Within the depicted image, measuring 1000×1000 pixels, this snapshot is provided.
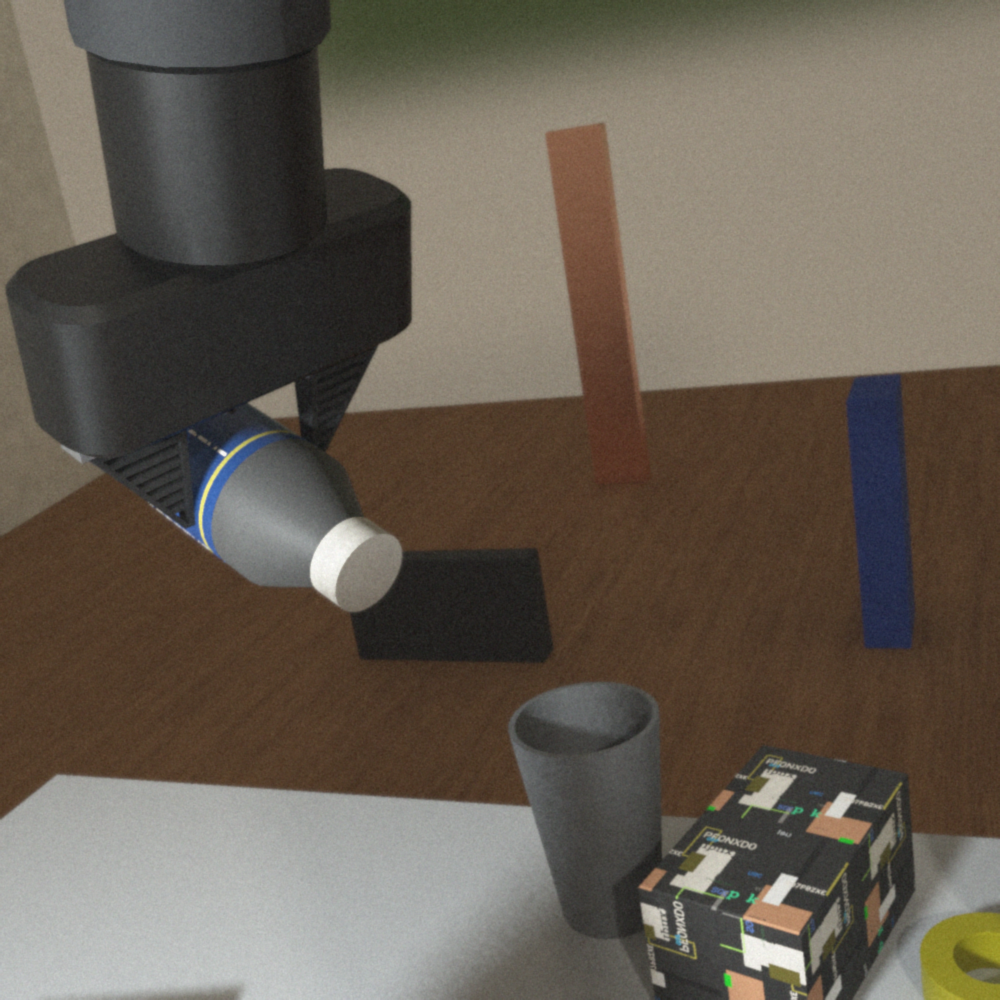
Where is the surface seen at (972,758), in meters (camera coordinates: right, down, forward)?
(0.821, 0.449, 2.058)

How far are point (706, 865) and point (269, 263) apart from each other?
0.32 m

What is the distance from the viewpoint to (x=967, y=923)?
0.52 m

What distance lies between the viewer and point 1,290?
4630 millimetres

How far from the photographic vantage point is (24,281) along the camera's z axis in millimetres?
342

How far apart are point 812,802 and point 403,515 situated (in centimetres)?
340.9

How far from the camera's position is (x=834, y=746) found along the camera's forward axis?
2.17m

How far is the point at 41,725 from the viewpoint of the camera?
2.81 m

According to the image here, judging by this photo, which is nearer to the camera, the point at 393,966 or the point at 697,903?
the point at 697,903

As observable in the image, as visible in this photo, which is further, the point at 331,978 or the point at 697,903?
the point at 331,978

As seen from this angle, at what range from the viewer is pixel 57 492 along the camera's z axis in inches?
191.55

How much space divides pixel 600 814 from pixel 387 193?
29.9 centimetres

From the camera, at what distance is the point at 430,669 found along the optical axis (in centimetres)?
275.7

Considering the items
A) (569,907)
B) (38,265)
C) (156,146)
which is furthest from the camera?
(569,907)

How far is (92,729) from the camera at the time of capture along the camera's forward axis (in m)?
2.75

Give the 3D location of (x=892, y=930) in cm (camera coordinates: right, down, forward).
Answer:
(18.2, 20.0, 54.9)

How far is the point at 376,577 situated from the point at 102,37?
0.19 meters
